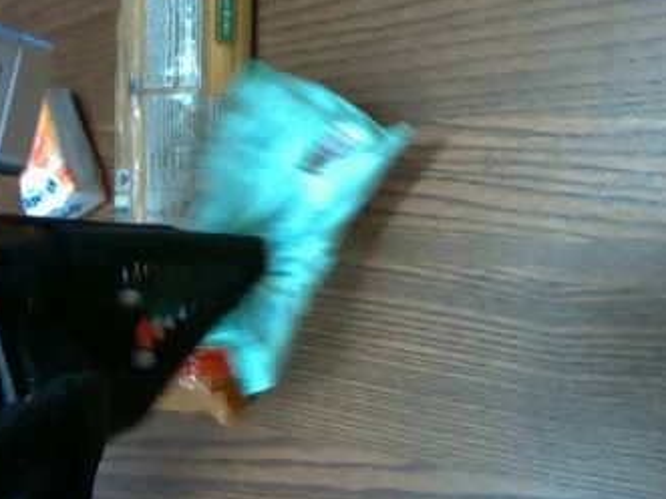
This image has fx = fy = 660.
> What direction, left or right, puts the gripper in line with the green packet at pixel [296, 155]?
left
> How far must I push the gripper forward so the fingertips line up with the green packet?
~0.183 metres
